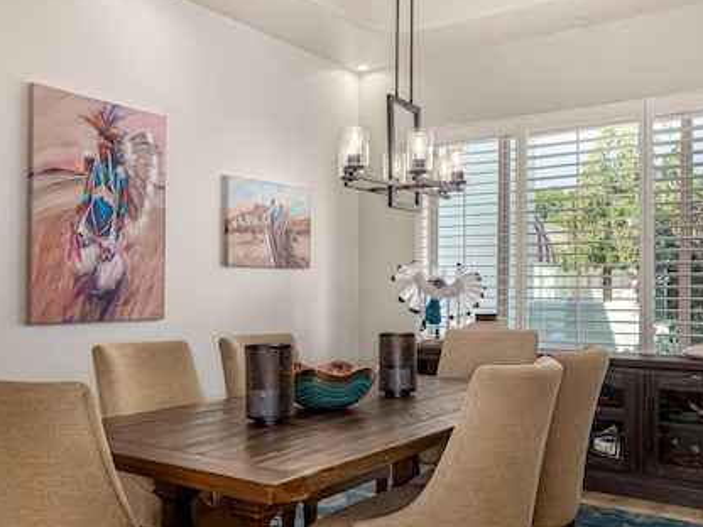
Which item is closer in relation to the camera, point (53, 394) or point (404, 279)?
point (53, 394)

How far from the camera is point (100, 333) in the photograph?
3.88 metres

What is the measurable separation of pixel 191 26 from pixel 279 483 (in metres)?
3.49

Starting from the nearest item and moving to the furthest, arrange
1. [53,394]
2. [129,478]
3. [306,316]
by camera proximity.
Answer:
[53,394], [129,478], [306,316]

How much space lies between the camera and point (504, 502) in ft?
6.86

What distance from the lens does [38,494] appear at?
61.1 inches

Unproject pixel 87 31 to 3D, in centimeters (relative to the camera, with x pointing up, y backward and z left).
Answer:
(118, -387, 135)

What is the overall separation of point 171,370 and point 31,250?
3.49 ft

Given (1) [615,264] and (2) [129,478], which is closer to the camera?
(2) [129,478]

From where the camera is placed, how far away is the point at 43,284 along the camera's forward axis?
11.6 ft

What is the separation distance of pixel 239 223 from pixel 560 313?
7.04ft

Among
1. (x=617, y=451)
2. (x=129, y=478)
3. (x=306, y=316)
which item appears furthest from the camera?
(x=306, y=316)

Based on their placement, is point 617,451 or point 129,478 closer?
point 129,478

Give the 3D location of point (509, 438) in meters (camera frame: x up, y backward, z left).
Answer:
(-0.47, -2.06, -0.42)

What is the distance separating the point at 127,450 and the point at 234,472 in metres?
0.39

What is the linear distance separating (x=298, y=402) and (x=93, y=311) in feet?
5.23

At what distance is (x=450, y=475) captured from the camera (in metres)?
2.02

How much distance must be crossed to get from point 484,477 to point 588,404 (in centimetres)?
78

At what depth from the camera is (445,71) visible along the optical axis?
5.65m

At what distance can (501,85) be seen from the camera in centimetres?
543

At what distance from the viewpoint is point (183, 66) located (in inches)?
176

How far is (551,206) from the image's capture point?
17.0 ft

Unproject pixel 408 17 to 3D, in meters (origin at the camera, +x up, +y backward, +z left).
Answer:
(1.58, -5.07, -0.36)
